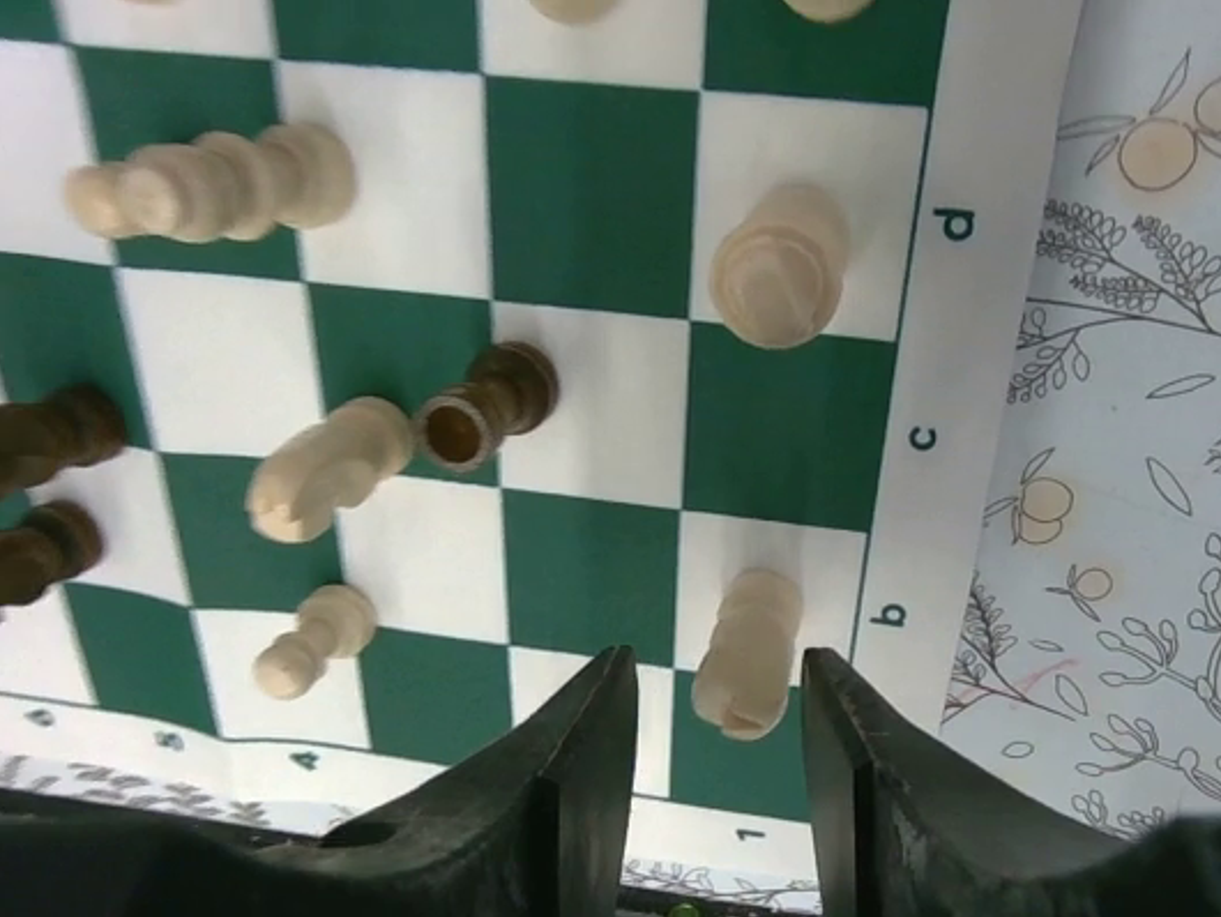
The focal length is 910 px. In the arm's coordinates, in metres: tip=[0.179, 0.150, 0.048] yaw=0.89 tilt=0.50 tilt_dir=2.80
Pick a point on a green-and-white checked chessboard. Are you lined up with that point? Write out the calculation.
Green-and-white checked chessboard: pixel (558, 173)
Where the gripper would land: (723, 648)
Error right in the picture ≈ -0.032 m
Error up in the picture ≈ 0.077 m
Picture right, in the arm's axes = (cos(yaw), sin(yaw)) = (cos(0.89), sin(0.89)) = (0.629, 0.777)
Picture up, in the arm's axes = (-sin(yaw), cos(yaw)) = (-0.777, 0.629)
Move = error right * picture right + error up * picture up = -0.032 * (0.629, 0.777) + 0.077 * (-0.777, 0.629) = (-0.080, 0.024) m
New position = tip + move = (0.179, 0.150) + (-0.080, 0.024) = (0.099, 0.174) m
Length of the move = sqrt((-0.080)^2 + 0.024^2) = 0.084 m
Lined up (within 0.02 m)? 0.084 >= 0.02, so no
